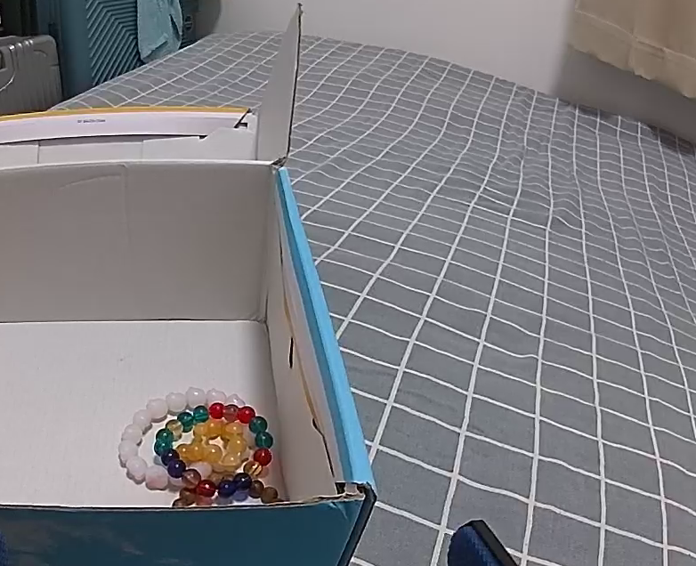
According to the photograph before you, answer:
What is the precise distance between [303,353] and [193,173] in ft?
0.495

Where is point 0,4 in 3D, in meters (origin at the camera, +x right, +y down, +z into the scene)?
(-0.626, -0.585, 0.819)

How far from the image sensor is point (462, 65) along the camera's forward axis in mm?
1196

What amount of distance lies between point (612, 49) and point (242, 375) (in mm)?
1046

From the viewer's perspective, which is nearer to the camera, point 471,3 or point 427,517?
point 427,517

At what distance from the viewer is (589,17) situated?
0.962m

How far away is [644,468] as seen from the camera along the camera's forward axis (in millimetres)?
326

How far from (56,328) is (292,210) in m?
0.196

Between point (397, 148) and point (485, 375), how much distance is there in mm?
510

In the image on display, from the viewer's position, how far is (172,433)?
0.905ft

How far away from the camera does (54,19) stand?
87.8cm

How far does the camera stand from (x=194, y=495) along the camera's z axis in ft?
0.827

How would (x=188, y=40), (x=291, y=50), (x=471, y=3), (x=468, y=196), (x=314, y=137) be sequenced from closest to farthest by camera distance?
1. (x=291, y=50)
2. (x=468, y=196)
3. (x=314, y=137)
4. (x=471, y=3)
5. (x=188, y=40)

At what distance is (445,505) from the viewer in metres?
0.281

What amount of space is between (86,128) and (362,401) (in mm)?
398

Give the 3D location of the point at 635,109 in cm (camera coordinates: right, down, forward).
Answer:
(67.6, -41.9, 110.2)

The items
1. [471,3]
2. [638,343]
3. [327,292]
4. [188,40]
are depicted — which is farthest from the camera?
[188,40]

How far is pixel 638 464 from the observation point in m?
0.328

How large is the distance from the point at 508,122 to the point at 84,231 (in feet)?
2.878

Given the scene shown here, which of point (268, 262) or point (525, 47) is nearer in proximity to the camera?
point (268, 262)

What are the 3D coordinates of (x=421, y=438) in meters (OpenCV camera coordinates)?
(0.046, 0.091, 0.319)

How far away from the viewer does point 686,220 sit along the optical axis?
0.830 metres

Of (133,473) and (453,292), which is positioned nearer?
(133,473)
